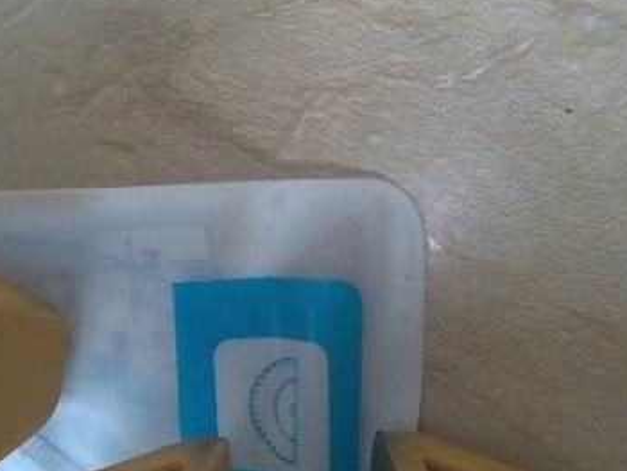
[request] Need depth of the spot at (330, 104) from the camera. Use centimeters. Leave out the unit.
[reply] 9.0
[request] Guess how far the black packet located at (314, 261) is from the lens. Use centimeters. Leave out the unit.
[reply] No black packet in this image.
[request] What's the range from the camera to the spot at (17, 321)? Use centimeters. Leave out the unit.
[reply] 8.8
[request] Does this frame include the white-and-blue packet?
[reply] Yep.
